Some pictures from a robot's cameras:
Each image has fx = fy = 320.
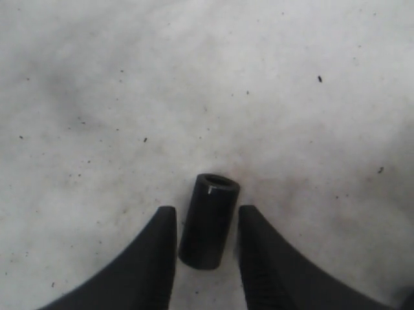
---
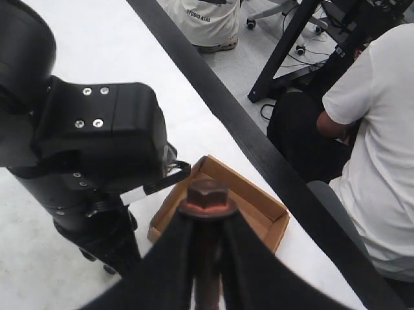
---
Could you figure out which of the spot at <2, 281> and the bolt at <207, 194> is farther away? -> spot at <2, 281>
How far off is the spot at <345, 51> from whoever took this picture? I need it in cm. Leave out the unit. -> 146.6
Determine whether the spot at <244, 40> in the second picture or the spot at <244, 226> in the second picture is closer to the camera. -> spot at <244, 226> in the second picture
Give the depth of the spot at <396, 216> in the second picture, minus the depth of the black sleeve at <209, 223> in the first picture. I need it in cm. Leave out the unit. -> 53.7
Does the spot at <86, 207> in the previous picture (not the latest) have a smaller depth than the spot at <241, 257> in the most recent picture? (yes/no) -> No.
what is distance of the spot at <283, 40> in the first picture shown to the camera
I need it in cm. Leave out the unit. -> 12.5
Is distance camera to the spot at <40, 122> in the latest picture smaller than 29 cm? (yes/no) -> Yes.
